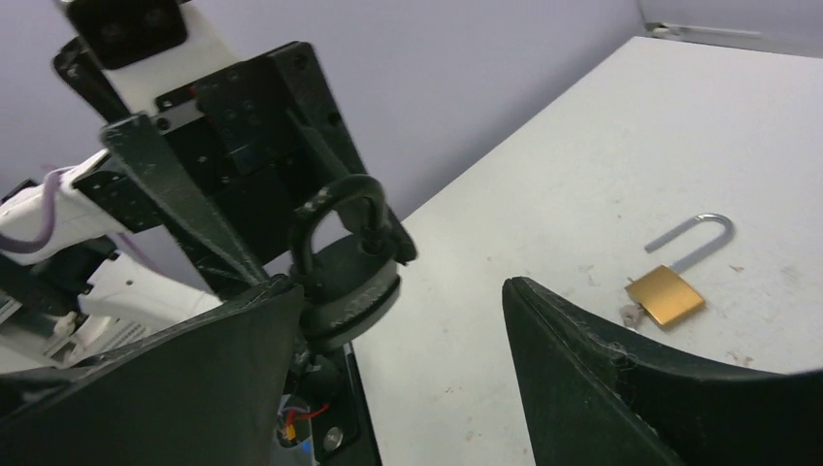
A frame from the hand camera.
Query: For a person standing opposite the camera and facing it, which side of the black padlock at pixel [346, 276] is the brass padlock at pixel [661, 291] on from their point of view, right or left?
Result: left
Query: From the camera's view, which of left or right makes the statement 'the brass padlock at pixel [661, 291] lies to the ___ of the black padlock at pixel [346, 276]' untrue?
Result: left
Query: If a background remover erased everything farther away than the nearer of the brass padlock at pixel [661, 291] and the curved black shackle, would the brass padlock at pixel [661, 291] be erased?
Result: yes
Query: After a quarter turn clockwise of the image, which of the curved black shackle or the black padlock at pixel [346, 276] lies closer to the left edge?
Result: the black padlock
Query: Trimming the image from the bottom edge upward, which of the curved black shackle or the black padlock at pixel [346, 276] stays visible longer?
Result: the curved black shackle
